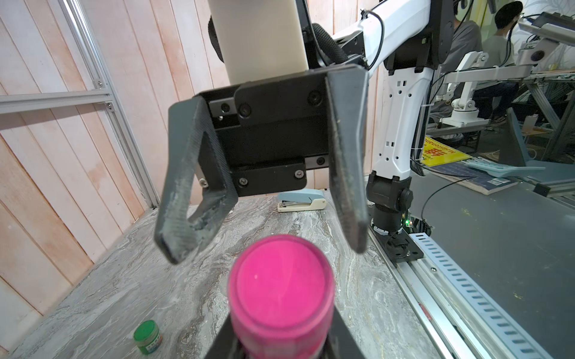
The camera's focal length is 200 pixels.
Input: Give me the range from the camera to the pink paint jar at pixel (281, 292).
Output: 6.0 cm or so.
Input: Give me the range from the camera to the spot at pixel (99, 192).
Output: 56.9 cm or so.
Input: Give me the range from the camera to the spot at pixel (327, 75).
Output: 10.1 cm or so.
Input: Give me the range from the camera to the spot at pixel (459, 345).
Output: 28.7 cm or so.
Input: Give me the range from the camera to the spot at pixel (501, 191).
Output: 58.0 cm or so.
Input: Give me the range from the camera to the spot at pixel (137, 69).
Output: 59.7 cm or so.
